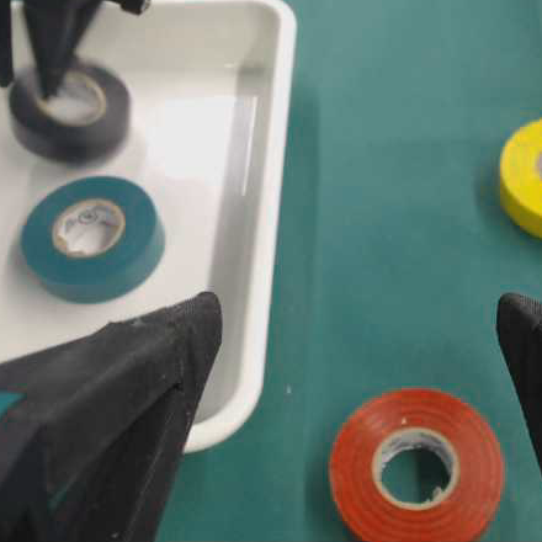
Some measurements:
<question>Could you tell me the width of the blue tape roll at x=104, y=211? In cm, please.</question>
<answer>Maybe 6.9 centimetres.</answer>
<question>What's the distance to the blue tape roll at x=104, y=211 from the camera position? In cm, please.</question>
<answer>Close to 42.5 centimetres.</answer>
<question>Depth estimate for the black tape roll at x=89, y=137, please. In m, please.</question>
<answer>0.451 metres from the camera.</answer>
